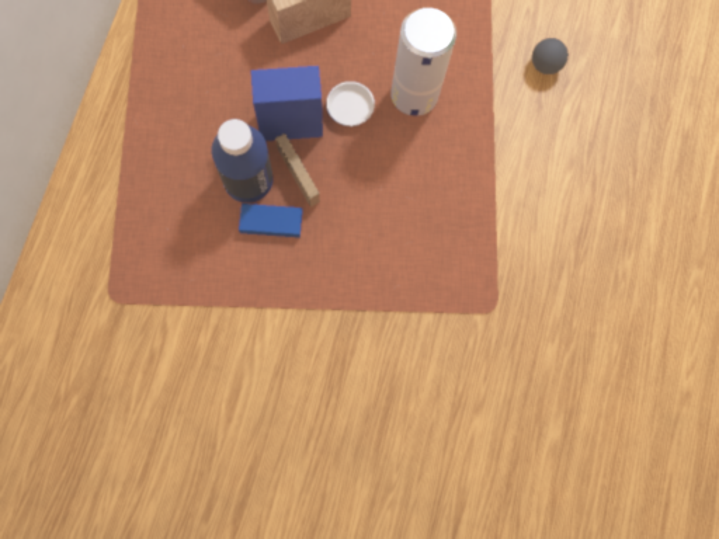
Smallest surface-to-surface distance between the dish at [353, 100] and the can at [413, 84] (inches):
0.8 inches
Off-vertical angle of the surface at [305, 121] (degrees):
0°
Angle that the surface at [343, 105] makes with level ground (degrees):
0°
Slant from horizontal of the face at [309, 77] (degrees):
0°
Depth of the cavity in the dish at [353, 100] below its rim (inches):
0.4 inches
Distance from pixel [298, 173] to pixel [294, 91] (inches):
3.5 inches
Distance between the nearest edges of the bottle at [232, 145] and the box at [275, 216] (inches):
0.2 inches
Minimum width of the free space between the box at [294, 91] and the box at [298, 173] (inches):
0.2 inches
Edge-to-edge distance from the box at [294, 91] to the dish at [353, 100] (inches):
0.3 inches
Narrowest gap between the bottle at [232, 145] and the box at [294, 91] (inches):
0.7 inches
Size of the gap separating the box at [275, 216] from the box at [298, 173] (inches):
0.4 inches
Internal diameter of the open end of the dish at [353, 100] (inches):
1.9 inches
